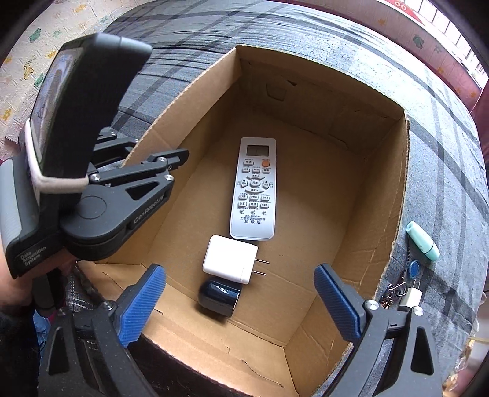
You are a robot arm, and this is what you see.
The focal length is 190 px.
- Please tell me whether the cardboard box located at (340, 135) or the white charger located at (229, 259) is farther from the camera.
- The cardboard box.
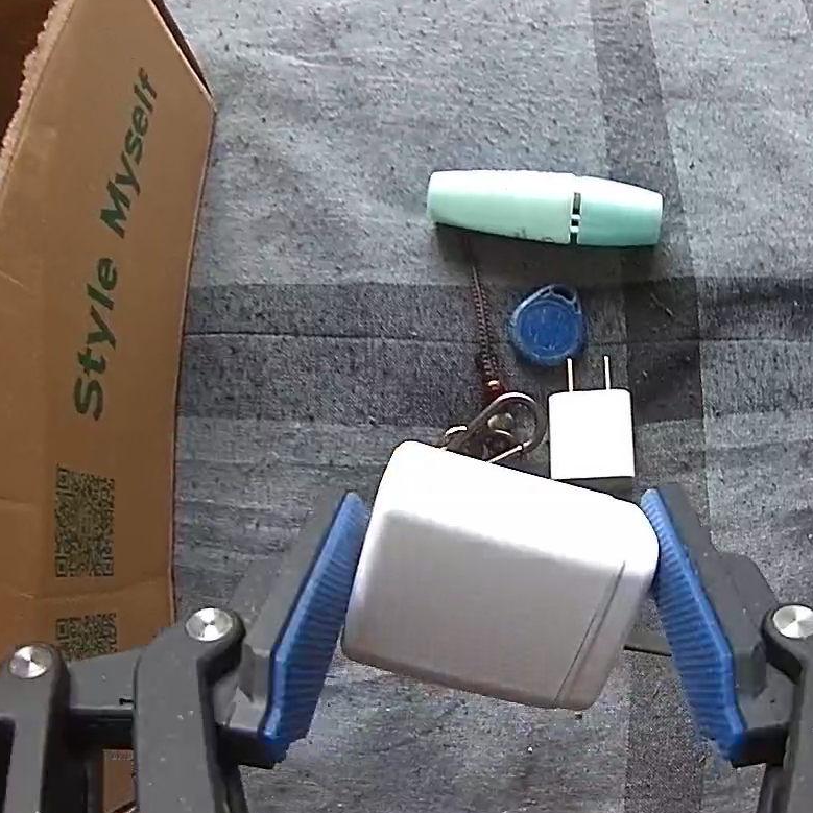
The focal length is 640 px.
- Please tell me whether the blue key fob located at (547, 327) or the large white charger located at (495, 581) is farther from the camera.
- The blue key fob.
